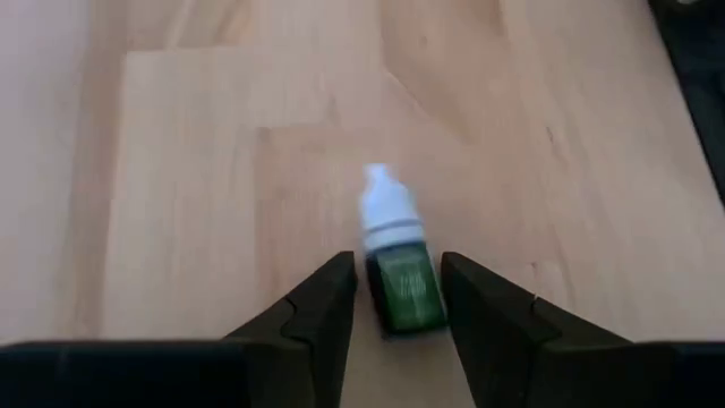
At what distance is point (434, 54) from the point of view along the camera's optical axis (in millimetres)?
123

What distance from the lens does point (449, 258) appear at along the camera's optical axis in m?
0.099

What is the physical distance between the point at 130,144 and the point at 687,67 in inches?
7.21

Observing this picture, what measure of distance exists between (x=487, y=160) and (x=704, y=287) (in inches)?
2.80

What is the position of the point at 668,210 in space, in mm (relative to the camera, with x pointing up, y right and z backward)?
(-1, 92, -110)

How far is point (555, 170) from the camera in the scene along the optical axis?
11.3 centimetres

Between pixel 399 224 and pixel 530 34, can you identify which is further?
pixel 530 34

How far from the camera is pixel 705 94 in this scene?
0.118m

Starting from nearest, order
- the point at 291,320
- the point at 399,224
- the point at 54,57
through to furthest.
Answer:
the point at 291,320 → the point at 399,224 → the point at 54,57

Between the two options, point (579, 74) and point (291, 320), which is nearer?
point (291, 320)

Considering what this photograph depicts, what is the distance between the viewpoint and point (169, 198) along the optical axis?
0.112 meters

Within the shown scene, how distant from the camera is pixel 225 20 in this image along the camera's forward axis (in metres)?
0.126

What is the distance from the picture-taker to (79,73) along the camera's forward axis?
122mm

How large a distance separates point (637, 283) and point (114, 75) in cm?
17.7

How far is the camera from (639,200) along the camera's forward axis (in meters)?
0.111

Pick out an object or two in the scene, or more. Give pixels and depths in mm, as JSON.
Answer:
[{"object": "small dropper bottle", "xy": [399, 266], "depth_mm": 98}]

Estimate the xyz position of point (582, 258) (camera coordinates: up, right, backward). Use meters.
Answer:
(-0.015, 0.064, -0.107)
